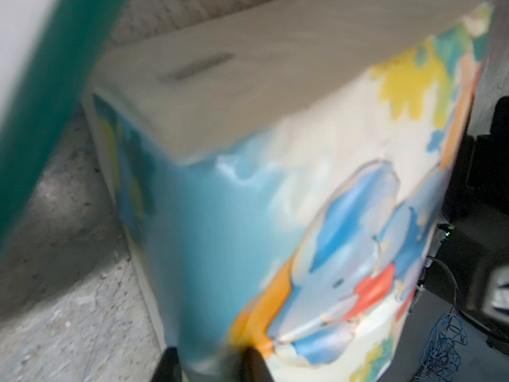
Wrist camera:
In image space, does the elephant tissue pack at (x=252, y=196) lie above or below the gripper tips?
above
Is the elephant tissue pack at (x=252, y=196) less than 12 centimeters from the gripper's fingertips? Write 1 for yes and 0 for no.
1
